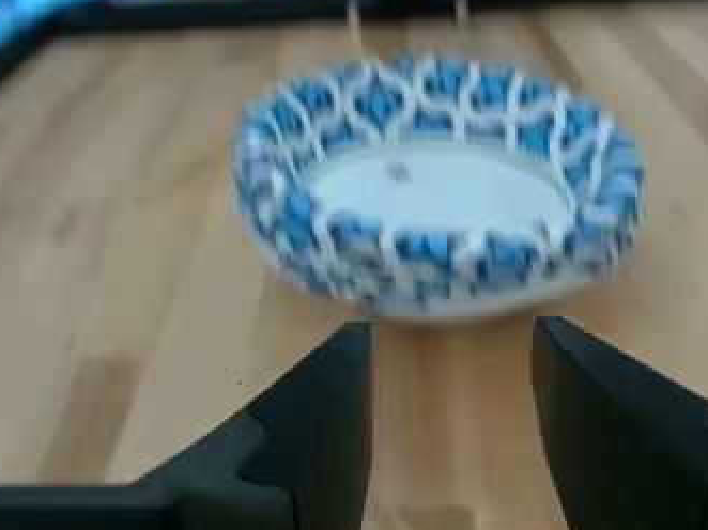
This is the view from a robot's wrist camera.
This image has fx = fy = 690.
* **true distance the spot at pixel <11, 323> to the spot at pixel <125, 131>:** 21.3 cm
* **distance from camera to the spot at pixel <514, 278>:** 24.7 cm
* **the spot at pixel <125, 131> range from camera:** 50.6 cm
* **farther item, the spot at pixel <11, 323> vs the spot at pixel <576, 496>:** the spot at pixel <11, 323>
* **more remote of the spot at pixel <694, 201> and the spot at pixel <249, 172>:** the spot at pixel <694, 201>
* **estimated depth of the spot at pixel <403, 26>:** 65.1 cm
